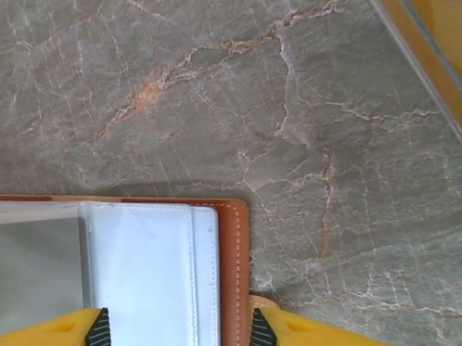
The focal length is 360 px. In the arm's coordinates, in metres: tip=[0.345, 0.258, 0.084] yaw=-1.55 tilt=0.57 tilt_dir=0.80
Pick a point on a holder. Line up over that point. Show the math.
Holder: at (236, 275)
Spot straight below the gripper: (240, 266)
Error right in the image ≈ -0.002 m
Error up in the image ≈ -0.005 m
Image right, in the arm's axes = (cos(yaw), sin(yaw)) = (cos(-1.55), sin(-1.55)) = (0.021, -1.000)
Image up, in the arm's axes = (-sin(yaw), cos(yaw)) = (1.000, 0.021)
Move = error right × image right + error up × image up = -0.002 × (0.021, -1.000) + (-0.005) × (1.000, 0.021) = (-0.005, 0.002) m
Target = tip + move = (0.345, 0.258) + (-0.005, 0.002) = (0.340, 0.260) m
Distance to move = √((-0.005)² + 0.002²) = 0.005 m
Lined up to begin with (within 0.02 m)? 0.005 < 0.02, so yes
